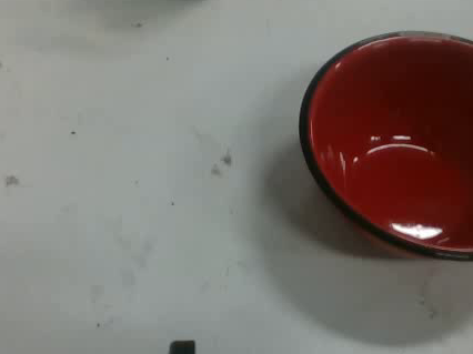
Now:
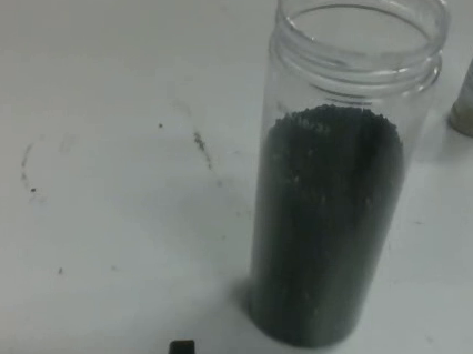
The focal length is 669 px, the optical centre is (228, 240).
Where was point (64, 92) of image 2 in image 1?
out of view
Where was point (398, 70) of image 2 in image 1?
out of view
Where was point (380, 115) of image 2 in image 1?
out of view
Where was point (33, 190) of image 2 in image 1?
out of view
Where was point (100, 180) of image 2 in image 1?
out of view
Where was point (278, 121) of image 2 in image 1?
out of view
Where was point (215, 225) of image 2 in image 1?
out of view
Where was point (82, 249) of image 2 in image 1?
out of view
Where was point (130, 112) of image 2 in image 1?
out of view
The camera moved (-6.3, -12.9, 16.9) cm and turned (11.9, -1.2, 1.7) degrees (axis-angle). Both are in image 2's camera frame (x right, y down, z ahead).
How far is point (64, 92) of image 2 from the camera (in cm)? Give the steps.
Match in image 1: out of view, so can't triangulate
Depth by eye ≈ 49.4 cm
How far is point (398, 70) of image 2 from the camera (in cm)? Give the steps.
Match in image 1: out of view, so can't triangulate
Depth by eye ≈ 22.6 cm
